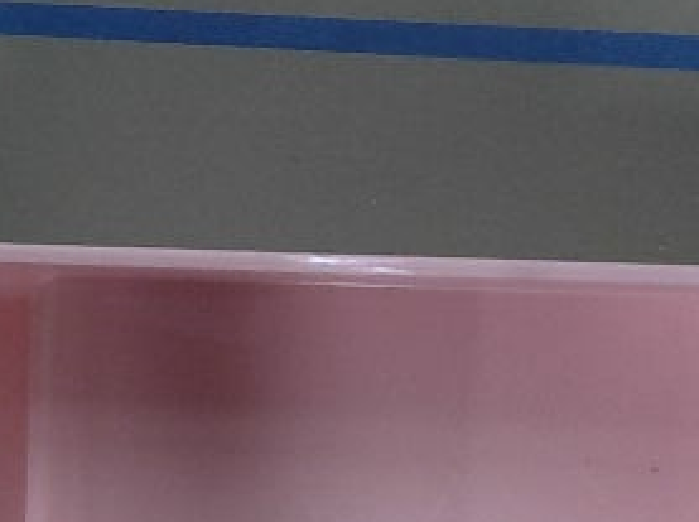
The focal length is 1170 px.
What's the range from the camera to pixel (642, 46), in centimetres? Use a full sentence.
Relative to the camera, pixel (642, 46) sits at a depth of 35.9 centimetres.
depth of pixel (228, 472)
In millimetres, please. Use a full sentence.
Pixel (228, 472) appears at a camera distance of 356 millimetres.
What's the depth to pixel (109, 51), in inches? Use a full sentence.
In camera coordinates, pixel (109, 51) has a depth of 13.9 inches.
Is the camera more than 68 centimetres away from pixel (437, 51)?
no
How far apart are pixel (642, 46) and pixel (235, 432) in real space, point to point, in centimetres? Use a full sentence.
The vector from pixel (642, 46) to pixel (235, 432) has a length of 16.8 centimetres.
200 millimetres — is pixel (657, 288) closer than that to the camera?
no
